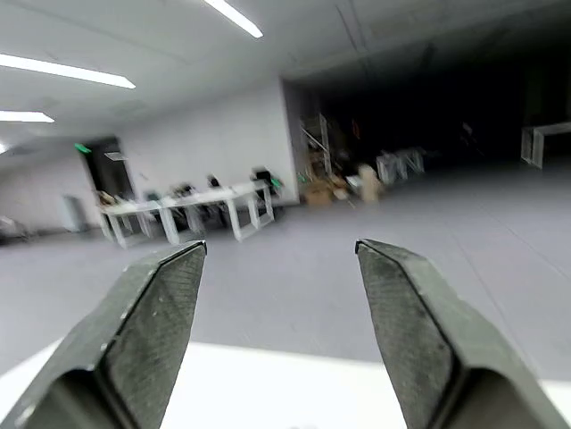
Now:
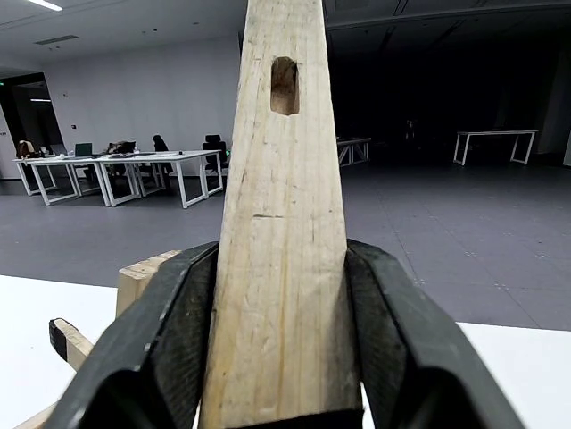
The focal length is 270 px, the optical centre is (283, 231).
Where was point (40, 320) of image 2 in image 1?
hidden
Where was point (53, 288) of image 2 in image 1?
hidden
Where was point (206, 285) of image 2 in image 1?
on the gripper
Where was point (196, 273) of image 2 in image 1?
on the gripper
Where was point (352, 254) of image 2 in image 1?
on the gripper
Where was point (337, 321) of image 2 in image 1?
moved
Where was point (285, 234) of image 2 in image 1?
out of view
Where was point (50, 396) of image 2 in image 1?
out of view
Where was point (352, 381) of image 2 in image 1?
on the gripper
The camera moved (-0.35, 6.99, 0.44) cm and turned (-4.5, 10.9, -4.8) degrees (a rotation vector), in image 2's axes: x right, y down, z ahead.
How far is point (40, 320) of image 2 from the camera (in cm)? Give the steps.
In image 1: hidden, so can't triangulate
Depth by eye ≈ 47.4 cm
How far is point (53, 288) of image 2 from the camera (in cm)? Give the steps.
In image 1: hidden, so can't triangulate
Depth by eye ≈ 57.2 cm
